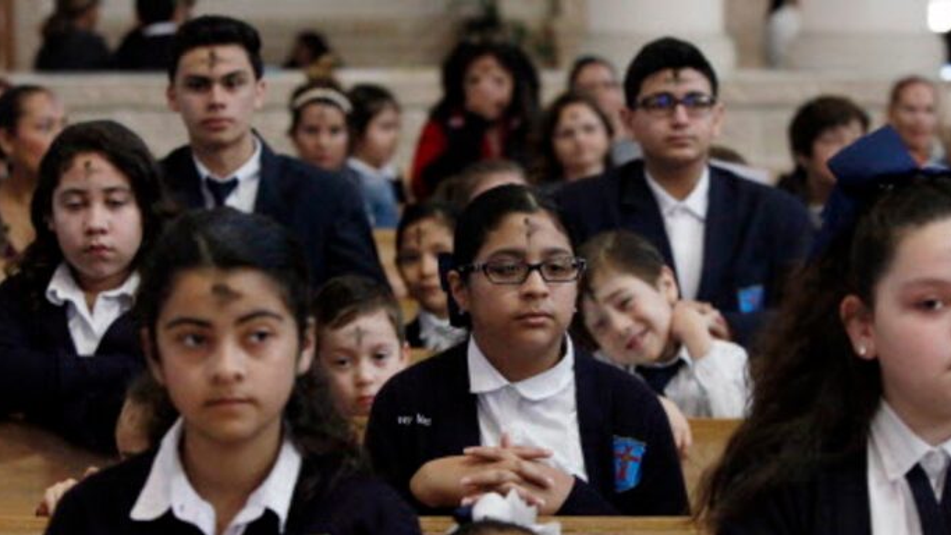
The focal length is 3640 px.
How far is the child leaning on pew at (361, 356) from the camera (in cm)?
914.3
